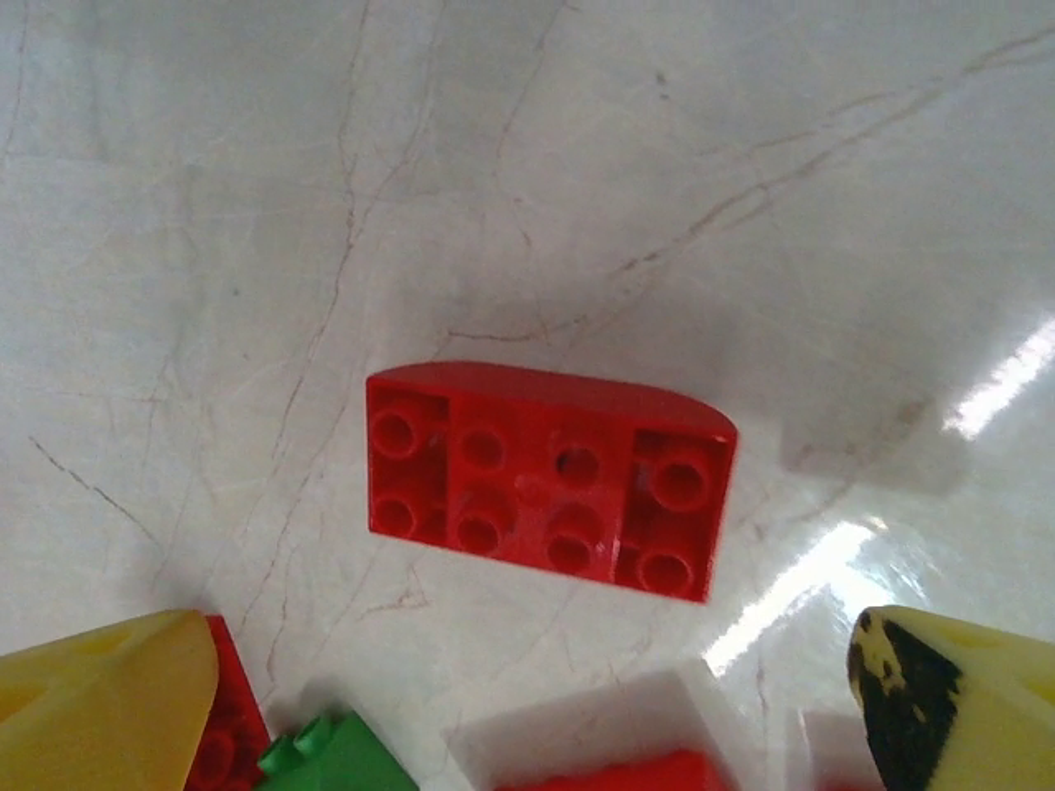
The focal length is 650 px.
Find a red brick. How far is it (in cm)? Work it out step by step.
Position in the image: (548, 477)
Opposite edges: (366, 433), (725, 505)
Apparent size = √((725 - 366)² + (505 - 433)²) = 366 px
True size ≈ 6.2 cm
Distance from the camera = focal length · true size / apparent size = 650 · 6.2 / 366 = 11.0 cm
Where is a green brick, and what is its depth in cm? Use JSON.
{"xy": [330, 757], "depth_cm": 15.9}
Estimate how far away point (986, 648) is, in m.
0.075
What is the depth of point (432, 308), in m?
0.128
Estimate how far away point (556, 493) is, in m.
0.109
